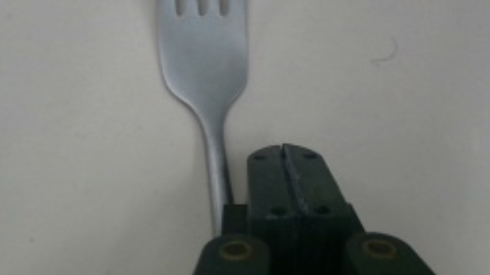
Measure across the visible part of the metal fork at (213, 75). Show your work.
True size ~ 2.4 cm
Endpoints: (161, 75), (247, 75)
Size in pixels = 247 - 161 = 86 px
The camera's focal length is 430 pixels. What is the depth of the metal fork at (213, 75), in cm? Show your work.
Depth = focal length * true size / size in pixels = 430 * 2.4 / 86 = 12.0 cm
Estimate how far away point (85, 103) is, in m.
0.109
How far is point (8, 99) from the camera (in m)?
0.104
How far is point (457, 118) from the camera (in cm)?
13.3
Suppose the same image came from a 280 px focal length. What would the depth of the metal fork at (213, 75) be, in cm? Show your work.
Depth = focal length * true size / size in pixels = 280 * 2.4 / 86 = 7.8 cm
